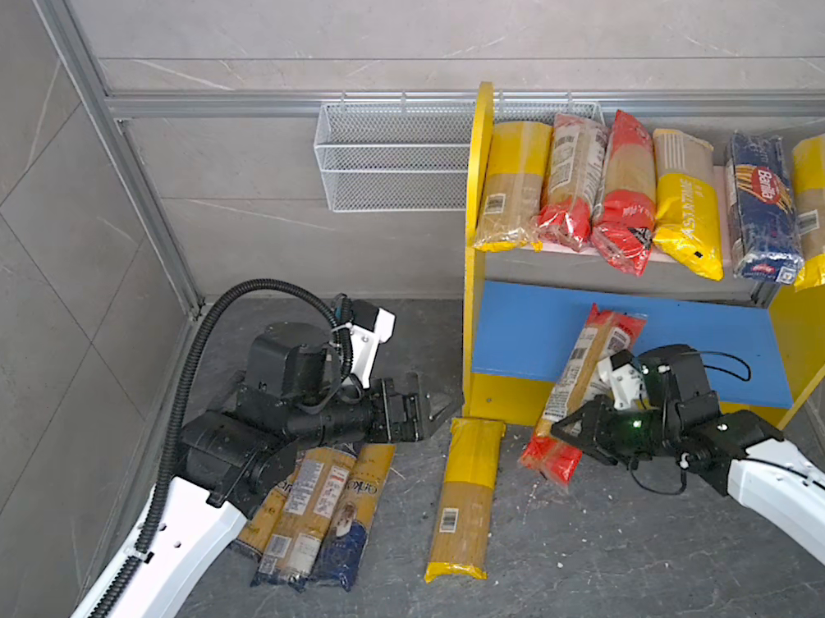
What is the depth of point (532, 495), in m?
0.96
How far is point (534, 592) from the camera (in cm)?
85.9
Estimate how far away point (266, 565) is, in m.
0.86
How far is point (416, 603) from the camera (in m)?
0.85
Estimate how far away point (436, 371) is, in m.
1.12
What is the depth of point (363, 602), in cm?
85.5
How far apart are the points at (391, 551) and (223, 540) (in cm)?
46.5
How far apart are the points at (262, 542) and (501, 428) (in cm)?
41.9
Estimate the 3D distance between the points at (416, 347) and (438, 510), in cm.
34.2
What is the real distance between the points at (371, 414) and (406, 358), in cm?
55.2
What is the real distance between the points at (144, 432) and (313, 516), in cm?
41.1
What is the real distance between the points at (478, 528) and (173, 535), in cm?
53.3
